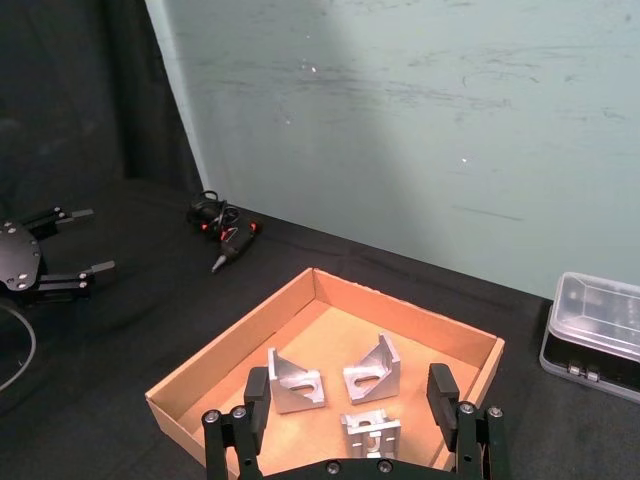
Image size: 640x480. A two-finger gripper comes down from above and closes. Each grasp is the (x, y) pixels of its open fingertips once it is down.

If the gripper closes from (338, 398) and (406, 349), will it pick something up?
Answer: Yes

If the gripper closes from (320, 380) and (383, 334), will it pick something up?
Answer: No

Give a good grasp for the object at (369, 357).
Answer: [[368, 348], [381, 404]]

